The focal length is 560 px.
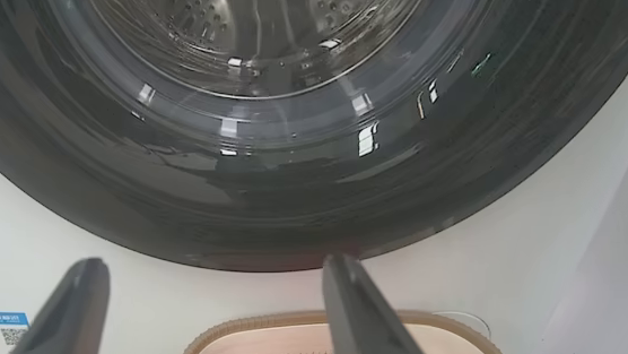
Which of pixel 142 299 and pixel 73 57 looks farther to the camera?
pixel 142 299

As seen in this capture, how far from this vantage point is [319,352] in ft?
1.71

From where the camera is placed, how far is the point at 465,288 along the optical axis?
51.9 cm

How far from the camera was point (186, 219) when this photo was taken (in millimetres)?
392

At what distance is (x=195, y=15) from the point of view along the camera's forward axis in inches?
15.05

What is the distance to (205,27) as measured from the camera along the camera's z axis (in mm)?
389

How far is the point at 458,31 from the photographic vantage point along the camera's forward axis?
370 mm

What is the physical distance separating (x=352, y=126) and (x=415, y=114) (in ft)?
0.15

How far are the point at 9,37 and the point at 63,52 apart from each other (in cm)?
3.7

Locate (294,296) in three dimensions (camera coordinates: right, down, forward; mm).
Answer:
(-18, 108, 499)

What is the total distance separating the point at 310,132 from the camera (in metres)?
0.42

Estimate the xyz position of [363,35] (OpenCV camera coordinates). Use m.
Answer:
(0.033, -0.098, 0.394)

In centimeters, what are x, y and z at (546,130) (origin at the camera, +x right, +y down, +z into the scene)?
(14.2, -2.9, 37.2)

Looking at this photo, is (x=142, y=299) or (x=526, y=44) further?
(x=142, y=299)

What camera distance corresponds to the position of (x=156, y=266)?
0.46m

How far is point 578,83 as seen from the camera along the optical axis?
1.169 feet

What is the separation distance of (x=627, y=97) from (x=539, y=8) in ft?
0.42

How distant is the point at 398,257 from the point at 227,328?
16.0 centimetres

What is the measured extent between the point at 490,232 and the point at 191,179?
25.3 centimetres

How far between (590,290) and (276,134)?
535mm
